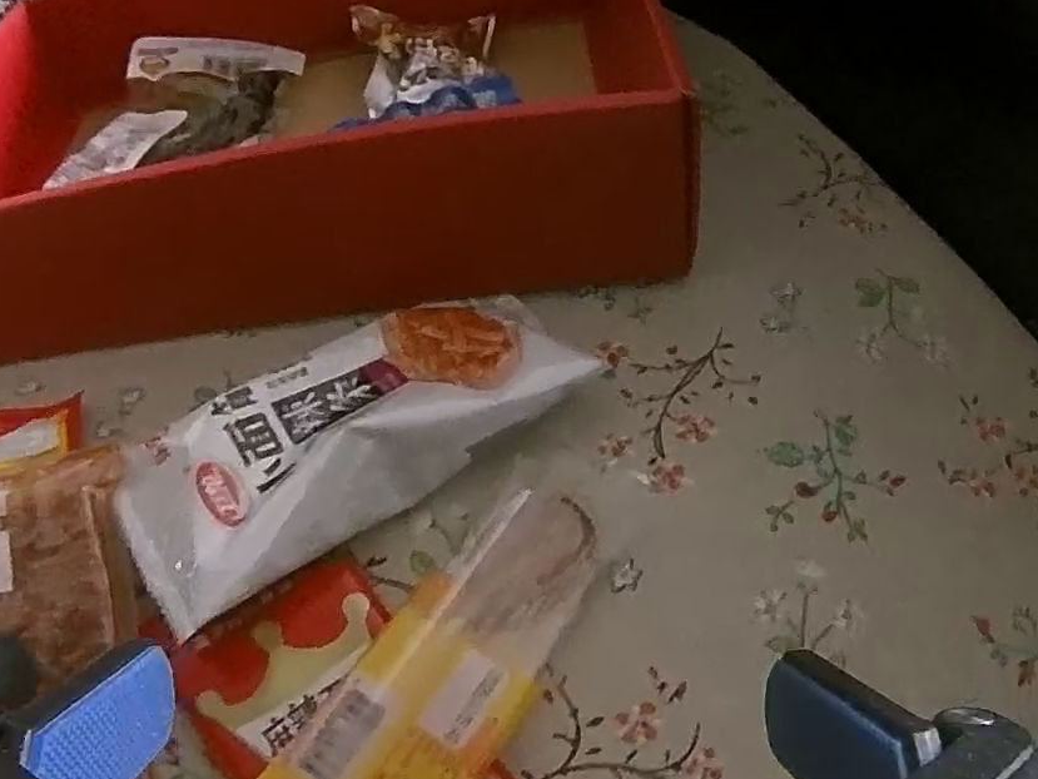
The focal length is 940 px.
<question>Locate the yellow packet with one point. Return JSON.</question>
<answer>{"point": [426, 709]}</answer>
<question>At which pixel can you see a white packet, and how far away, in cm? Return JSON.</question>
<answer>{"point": [341, 448], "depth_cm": 23.8}</answer>
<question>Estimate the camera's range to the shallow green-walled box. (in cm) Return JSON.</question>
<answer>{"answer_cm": null}</answer>
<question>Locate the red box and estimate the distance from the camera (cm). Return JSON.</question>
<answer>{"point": [291, 234], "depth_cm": 27.3}</answer>
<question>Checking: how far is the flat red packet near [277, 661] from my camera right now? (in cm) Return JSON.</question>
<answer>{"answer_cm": 23.0}</answer>
